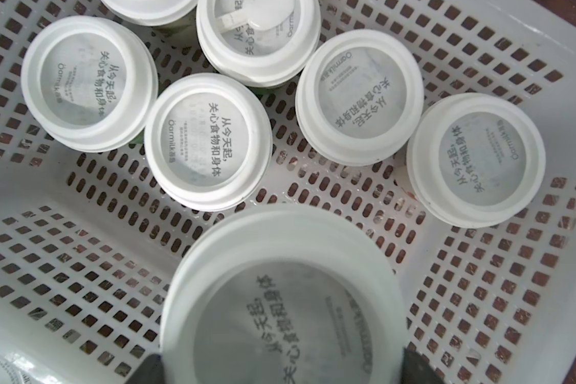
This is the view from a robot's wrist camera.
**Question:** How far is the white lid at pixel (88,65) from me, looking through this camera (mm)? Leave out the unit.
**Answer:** 197

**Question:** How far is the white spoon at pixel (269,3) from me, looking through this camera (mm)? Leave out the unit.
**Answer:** 196

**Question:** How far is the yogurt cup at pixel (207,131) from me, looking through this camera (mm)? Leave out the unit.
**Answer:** 195

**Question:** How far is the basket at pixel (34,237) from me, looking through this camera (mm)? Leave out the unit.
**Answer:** 221

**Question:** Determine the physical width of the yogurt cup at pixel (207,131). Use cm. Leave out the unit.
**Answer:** 6.8

